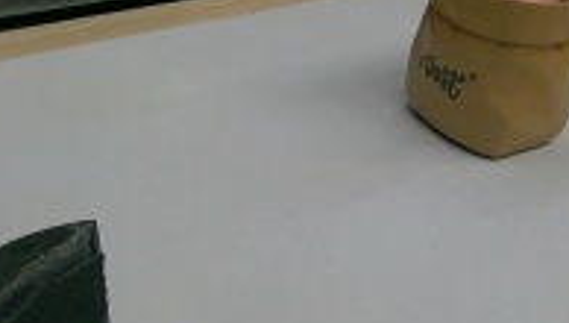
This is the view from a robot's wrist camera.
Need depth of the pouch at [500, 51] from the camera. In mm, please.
About 271 mm.

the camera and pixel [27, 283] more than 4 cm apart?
Yes.

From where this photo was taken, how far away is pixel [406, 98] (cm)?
About 35 cm.

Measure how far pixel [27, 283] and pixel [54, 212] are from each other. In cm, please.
About 20 cm.

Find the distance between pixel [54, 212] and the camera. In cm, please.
About 26 cm.

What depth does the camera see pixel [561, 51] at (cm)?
About 27 cm.

